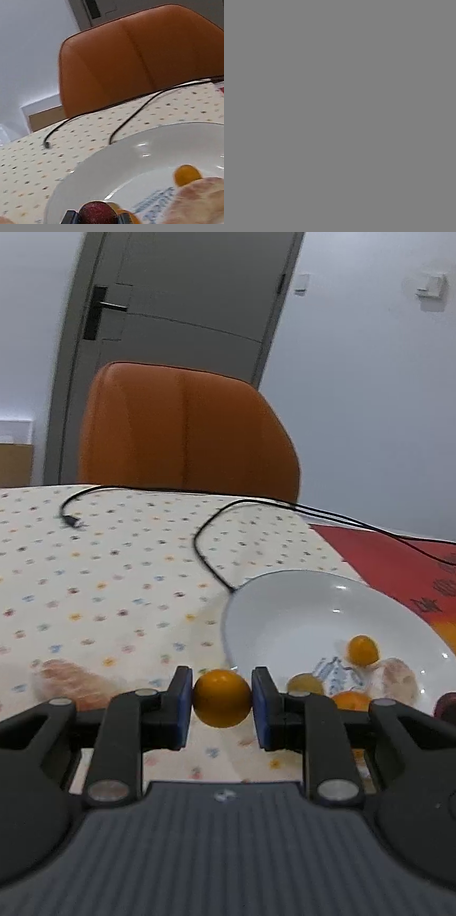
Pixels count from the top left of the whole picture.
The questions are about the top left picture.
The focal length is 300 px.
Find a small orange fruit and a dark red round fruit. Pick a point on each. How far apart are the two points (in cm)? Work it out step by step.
Small orange fruit: pixel (185, 174), depth ≈ 26.0 cm
Dark red round fruit: pixel (97, 221), depth ≈ 12.6 cm
Difference in the image plane ≈ 7.8 cm
Depth difference = 26.0 - 12.6 = 13.4 cm
Distance = √(difference in the image plane² + depth difference²) = √(7.8² + 13.4²) = 15.5 cm
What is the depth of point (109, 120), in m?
0.510
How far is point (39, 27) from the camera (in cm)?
158.1
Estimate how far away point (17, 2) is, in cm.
151.7
